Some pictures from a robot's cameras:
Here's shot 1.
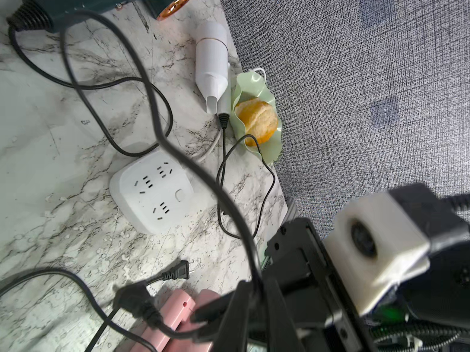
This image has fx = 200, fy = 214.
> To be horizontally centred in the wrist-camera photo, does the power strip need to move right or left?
right
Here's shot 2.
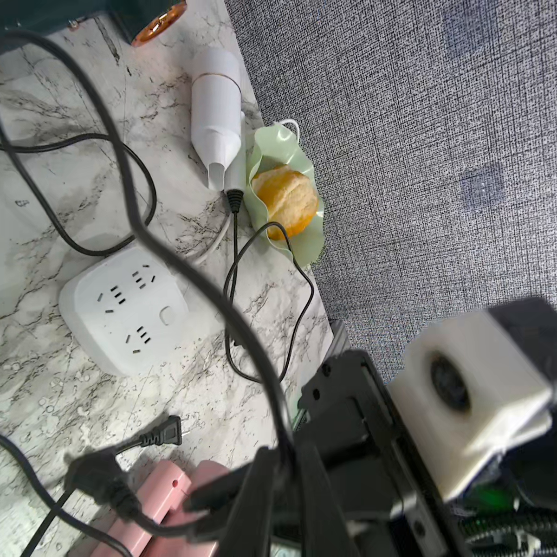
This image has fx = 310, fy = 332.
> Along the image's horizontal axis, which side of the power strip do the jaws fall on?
right
